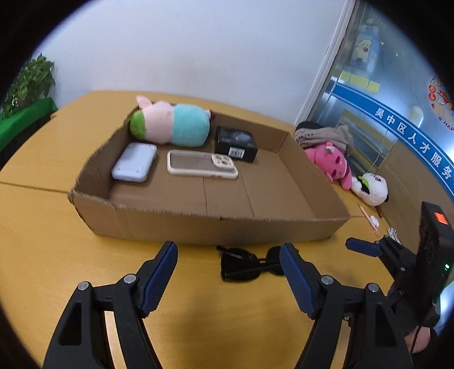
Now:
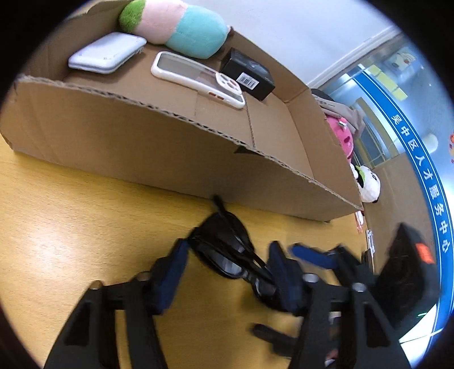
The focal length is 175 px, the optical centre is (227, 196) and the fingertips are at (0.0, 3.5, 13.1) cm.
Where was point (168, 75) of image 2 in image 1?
[179, 172]
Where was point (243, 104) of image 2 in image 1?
[236, 174]
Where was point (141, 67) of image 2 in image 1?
[160, 168]
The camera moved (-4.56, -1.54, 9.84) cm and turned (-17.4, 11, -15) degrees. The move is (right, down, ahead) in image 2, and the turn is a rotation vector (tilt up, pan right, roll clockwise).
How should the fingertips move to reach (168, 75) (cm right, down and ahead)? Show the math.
Same point in image 1: (179, 172)
Lens distortion: too large to triangulate
Depth ≈ 16.8 cm
Right of the camera ≈ -7.2 cm
Down from the camera ≈ -14.9 cm
Offset = (right, down, depth) − fingertips = (-7.2, -14.9, 16.8) − (0.0, 3.5, 13.1) = (-7.2, -18.4, 3.7) cm
Would the fingertips close on that exact spot? no
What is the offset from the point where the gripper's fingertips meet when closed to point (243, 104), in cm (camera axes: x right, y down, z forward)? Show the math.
Same point in image 1: (236, 174)
Lens distortion: large, but it mostly cancels out here
With the camera's turn undone = (236, 174) rotated by (17.4, -11, 15) degrees = (215, 115)
Parallax in x = 215 − 243 = -28 px
Pixels from centre = 215 − 227 = -12 px
Depth = (focal length × move right − pixels from centre × move ahead) ÷ parallax = (175 × (-4.56) − (-12) × 9.84) ÷ (-28) = (-798 − (-118.08)) ÷ (-28) = -679.92 ÷ (-28) = 24.3 cm
Right of the camera ≈ 2.5 cm
Down from the camera ≈ -14.3 cm
Offset = (right, down, depth) − fingertips = (2.5, -14.3, 24.3) − (0.0, 3.5, 13.1) = (2.5, -17.8, 11.2) cm
Would the fingertips close on that exact spot? no
